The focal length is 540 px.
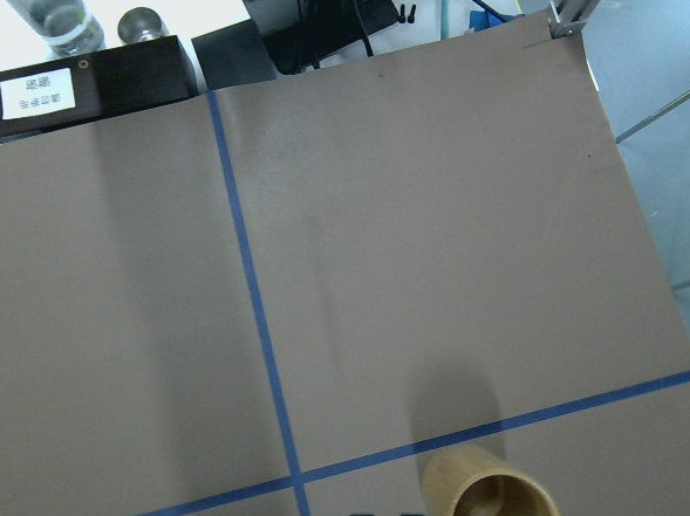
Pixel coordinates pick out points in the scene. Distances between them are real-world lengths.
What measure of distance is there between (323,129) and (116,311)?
0.924 feet

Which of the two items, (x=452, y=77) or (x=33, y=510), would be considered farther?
(x=452, y=77)

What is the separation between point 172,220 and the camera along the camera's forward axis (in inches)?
21.82

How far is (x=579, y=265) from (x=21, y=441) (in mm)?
570

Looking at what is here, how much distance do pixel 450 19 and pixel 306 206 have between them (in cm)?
32.5

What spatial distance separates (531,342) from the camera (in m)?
0.532

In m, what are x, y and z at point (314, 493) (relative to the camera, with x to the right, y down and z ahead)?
(-0.028, 0.220, 0.506)

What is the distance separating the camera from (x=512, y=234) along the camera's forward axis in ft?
1.811

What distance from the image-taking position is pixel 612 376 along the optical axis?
0.526m

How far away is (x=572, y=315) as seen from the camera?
0.537 metres

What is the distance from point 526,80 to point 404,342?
311 mm

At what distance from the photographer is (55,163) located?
1.852 ft

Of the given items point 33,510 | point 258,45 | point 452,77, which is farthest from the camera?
point 258,45

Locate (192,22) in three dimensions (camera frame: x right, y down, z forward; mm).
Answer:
(-187, -290, 664)

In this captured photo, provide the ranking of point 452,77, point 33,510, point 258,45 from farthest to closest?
1. point 258,45
2. point 452,77
3. point 33,510

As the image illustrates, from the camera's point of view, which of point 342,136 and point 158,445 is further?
point 342,136

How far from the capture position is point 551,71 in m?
0.585

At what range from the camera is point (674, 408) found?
520 mm

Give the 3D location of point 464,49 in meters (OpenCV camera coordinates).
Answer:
(0.130, -0.227, 0.590)

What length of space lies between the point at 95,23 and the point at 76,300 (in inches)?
13.66

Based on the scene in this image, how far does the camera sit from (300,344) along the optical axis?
20.91 inches

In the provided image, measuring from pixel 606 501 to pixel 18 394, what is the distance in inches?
22.31
